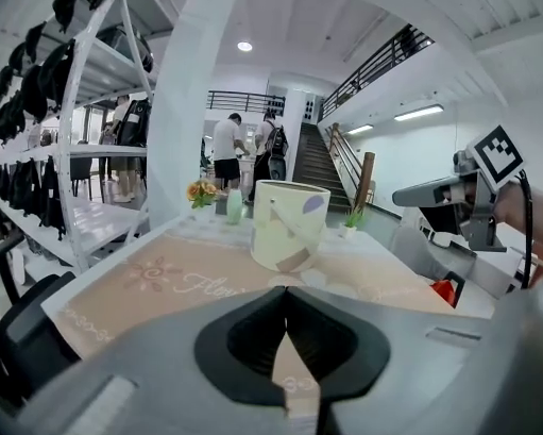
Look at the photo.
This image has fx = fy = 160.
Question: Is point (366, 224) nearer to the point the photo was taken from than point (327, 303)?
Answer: no

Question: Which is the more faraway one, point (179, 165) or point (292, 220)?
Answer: point (179, 165)

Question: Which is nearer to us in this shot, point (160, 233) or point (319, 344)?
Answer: point (319, 344)

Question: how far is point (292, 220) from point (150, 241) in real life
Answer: 37.7 centimetres

